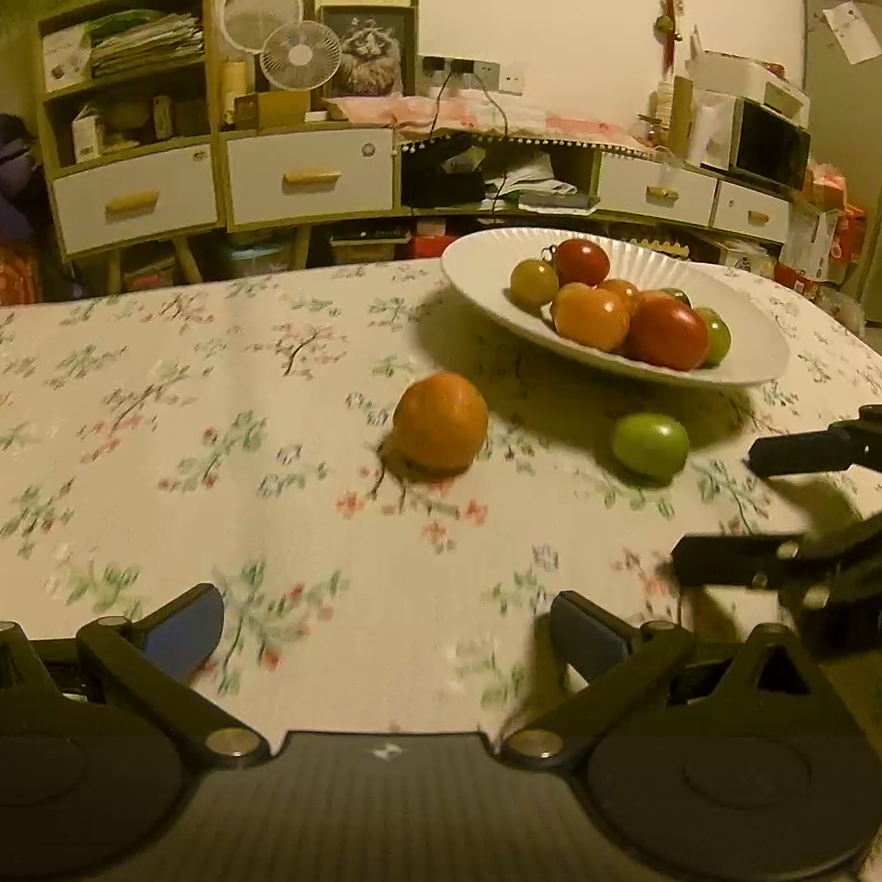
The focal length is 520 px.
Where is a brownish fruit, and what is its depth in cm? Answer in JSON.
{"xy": [442, 410], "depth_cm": 18.5}
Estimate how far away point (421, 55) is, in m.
1.02
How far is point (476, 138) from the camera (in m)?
0.98
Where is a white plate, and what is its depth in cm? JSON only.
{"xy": [480, 260], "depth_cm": 29.2}
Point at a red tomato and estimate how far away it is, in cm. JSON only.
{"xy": [669, 336], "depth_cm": 20.4}
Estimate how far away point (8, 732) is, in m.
0.05
